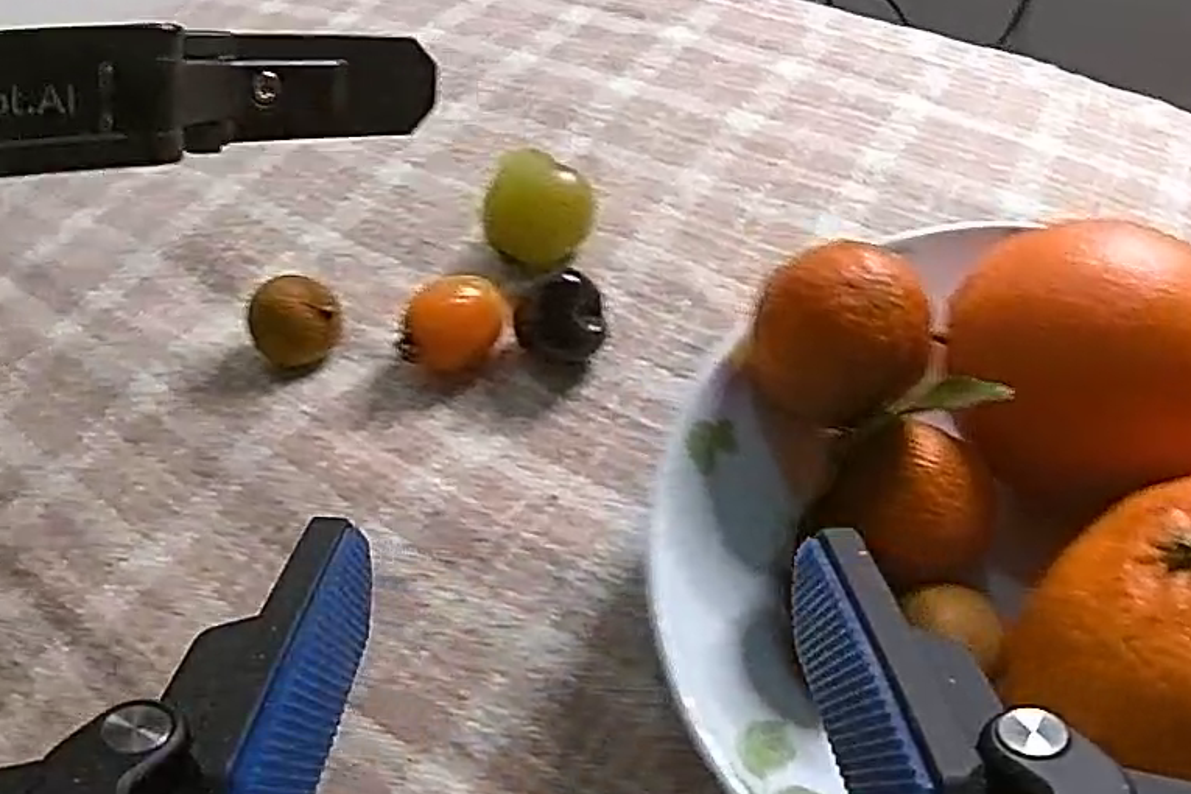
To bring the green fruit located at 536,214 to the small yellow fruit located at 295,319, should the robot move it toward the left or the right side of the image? left
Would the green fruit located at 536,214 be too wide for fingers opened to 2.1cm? Yep.
